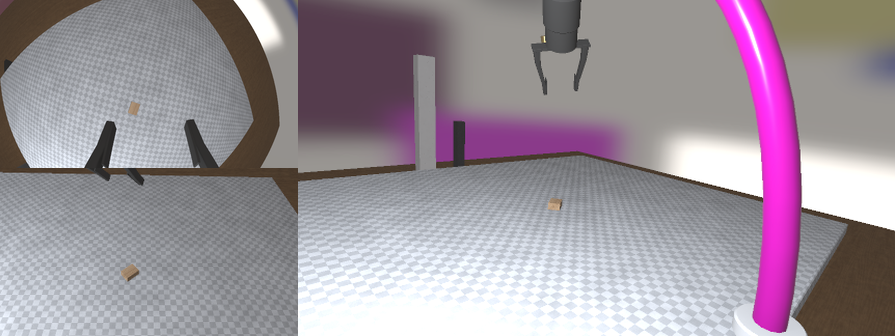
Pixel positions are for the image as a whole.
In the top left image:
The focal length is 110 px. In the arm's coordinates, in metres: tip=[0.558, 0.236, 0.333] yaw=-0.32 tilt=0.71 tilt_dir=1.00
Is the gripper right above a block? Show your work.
Block: at (133, 108)
Going straight down, the gripper lands at: (132, 107)
Error right in the picture ≈ 0.004 m
Error up in the picture ≈ -0.004 m
Picture right, in the arm's axes = (cos(yaw), sin(yaw)) = (cos(-0.32), sin(-0.32)) = (0.949, -0.315)
Picture up, in the arm's axes = (-sin(yaw), cos(yaw)) = (0.315, 0.949)
Move = error right · picture right + error up · picture up = 0.004 · (0.949, -0.315) + (-0.004) · (0.315, 0.949) = (0.003, -0.005) m
Goal = tip + move = (0.558, 0.236) + (0.003, -0.005) = (0.561, 0.231) m
Distance to move = √(0.003² + (-0.005)²) = 0.006 m
Lined up (within 0.02 m)? 0.006 < 0.02, so yes
